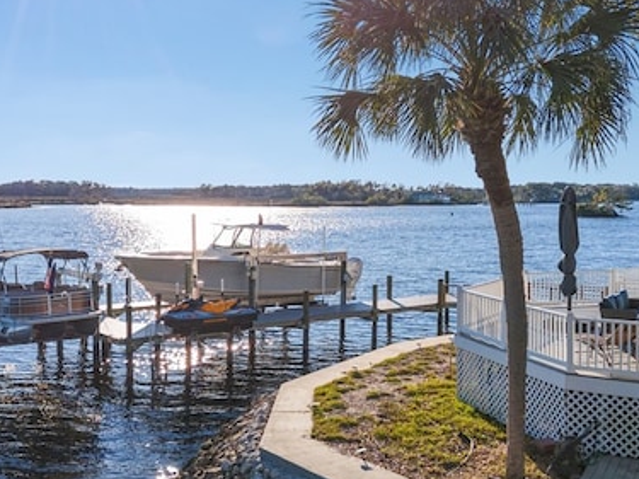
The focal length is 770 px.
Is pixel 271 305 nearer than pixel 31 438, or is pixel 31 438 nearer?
pixel 31 438

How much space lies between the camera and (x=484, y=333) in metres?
12.5

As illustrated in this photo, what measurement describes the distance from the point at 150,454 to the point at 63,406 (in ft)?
16.1

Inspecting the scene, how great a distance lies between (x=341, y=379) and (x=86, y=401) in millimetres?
8676

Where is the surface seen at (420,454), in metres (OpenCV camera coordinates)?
(1.37, 2.92, 10.37)

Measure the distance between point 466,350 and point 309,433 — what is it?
3.09 m

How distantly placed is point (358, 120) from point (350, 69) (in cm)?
62

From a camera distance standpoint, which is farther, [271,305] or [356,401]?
[271,305]

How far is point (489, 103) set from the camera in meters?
8.60

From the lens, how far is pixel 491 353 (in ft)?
39.3

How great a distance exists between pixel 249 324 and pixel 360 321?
39.3ft

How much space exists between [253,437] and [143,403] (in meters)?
8.28

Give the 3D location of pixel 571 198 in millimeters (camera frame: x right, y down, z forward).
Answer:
(3756, -609, 11267)

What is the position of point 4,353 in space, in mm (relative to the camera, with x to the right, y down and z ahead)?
(-10462, 3795, 25831)

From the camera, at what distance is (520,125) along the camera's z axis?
8397mm

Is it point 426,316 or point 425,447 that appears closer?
point 425,447

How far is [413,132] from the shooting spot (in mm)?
8688

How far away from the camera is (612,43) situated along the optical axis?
27.4 feet

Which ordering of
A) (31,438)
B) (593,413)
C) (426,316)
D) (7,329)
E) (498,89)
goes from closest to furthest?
1. (498,89)
2. (593,413)
3. (31,438)
4. (7,329)
5. (426,316)

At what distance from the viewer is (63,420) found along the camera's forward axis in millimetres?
18137

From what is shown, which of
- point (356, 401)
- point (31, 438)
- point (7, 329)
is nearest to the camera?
point (356, 401)

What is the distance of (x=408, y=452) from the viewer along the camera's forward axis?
411 inches

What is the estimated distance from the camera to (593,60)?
815 centimetres
